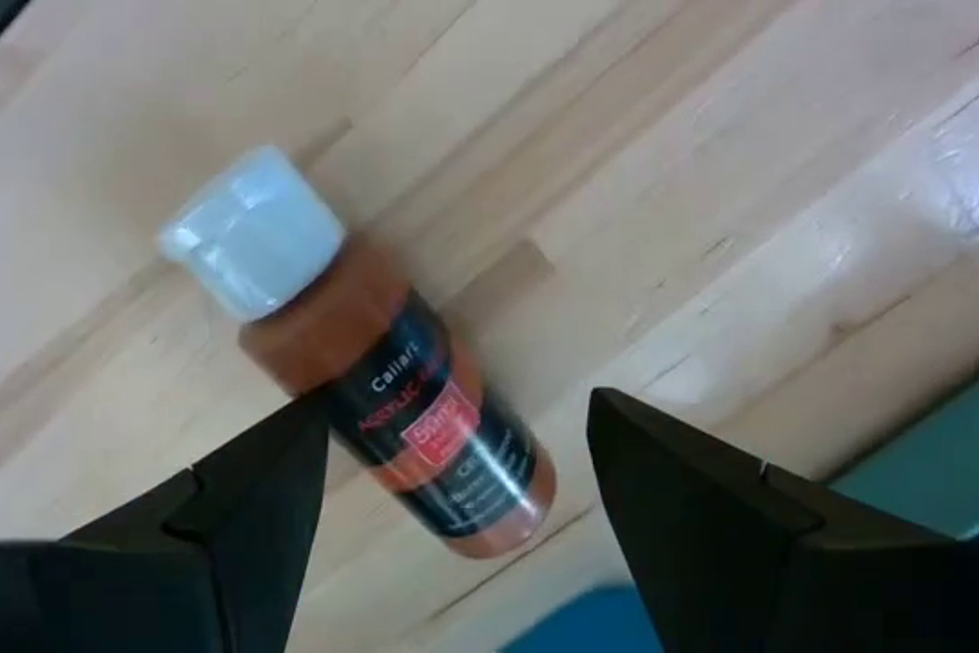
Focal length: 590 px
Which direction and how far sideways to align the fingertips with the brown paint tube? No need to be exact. I need to move sideways to line up with the brown paint tube, and the move is 2cm to the left.
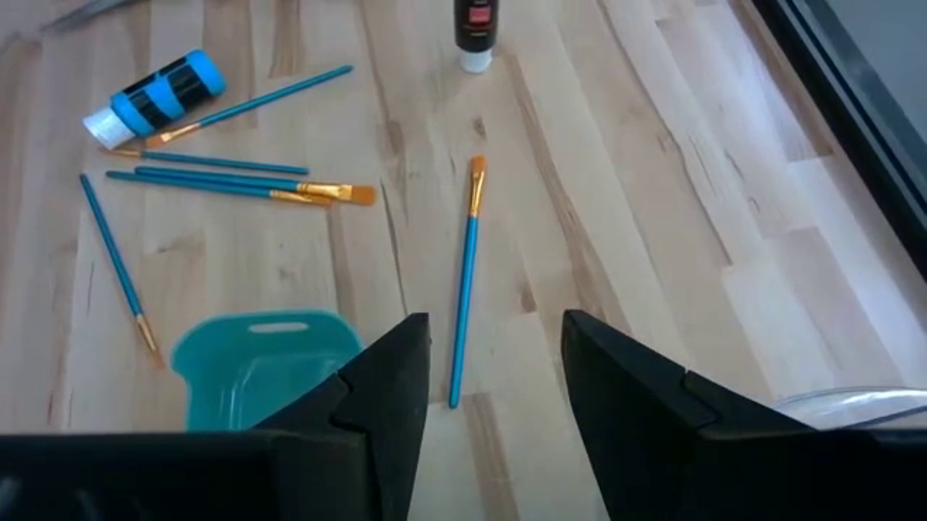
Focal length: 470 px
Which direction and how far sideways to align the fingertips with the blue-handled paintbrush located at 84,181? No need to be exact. I need to move sideways to line up with the blue-handled paintbrush located at 84,181, and the move is 30cm to the left.
